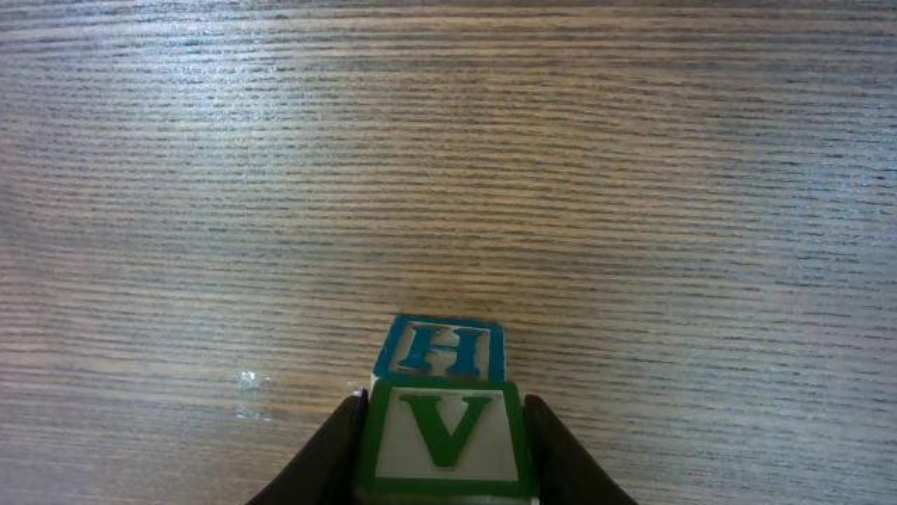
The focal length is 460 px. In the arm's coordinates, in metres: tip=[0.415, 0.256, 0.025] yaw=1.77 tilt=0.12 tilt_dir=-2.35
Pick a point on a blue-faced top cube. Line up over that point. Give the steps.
Blue-faced top cube: at (443, 348)
Where the gripper would land: (452, 336)
Error right in the image ≈ -0.002 m
Error up in the image ≈ 0.007 m (measured parallel to the ground, though from here the point appears below the landing spot)
Image right, in the arm's axes = (cos(yaw), sin(yaw)) = (cos(1.77), sin(1.77)) = (-0.198, 0.980)
Image up, in the arm's axes = (-sin(yaw), cos(yaw)) = (-0.980, -0.198)
Move = error right × image right + error up × image up = -0.002 × (-0.198, 0.980) + 0.007 × (-0.980, -0.198) = (-0.006, -0.003) m
New position = tip + move = (0.415, 0.256) + (-0.006, -0.003) = (0.409, 0.253) m
Distance to move = √((-0.006)² + (-0.003)²) = 0.007 m
Already lined up (within 0.02 m)? 0.007 < 0.02, so yes
